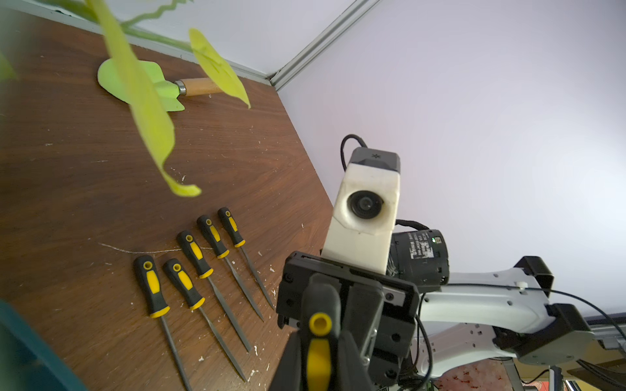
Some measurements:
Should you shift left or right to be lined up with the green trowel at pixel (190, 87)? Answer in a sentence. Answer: Pretty sure it's left.
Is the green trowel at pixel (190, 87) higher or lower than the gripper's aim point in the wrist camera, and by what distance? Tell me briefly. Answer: Should be 0.095 meters up.
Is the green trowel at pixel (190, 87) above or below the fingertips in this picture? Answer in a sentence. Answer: In the picture, the green trowel at pixel (190, 87) is above the fingertips.
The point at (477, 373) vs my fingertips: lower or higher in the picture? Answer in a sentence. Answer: In the picture, the point at (477, 373) appears lower than the fingertips.
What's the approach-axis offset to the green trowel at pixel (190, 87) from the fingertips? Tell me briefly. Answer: The green trowel at pixel (190, 87): 0.339 meters.
